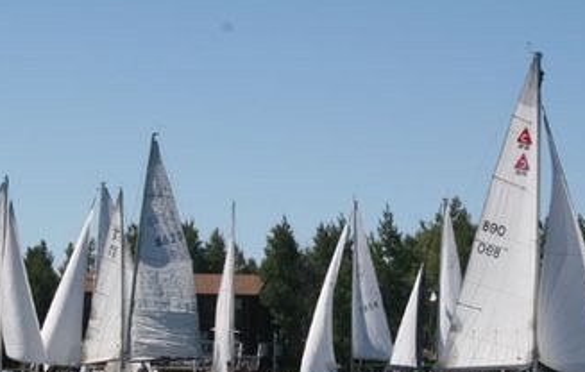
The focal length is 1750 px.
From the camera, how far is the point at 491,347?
62.6 metres

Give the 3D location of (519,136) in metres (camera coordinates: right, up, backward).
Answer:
(8.17, 1.77, -62.75)

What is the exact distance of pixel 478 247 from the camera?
63008mm

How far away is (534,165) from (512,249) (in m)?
3.12

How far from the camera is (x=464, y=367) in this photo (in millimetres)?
63439

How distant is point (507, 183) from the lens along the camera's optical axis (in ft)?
206

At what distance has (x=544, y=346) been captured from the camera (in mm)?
61941

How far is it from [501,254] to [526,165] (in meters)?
3.34

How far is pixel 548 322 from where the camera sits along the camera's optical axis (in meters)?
61.9

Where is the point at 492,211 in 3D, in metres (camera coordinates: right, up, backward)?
(7.21, -0.93, -62.77)

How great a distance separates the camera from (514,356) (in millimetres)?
62184

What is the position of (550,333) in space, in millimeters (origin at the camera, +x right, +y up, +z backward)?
(9135, -5235, -61902)

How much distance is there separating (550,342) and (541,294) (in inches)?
69.6

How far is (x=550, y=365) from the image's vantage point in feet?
203

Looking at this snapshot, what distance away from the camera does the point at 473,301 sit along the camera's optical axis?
6288 cm
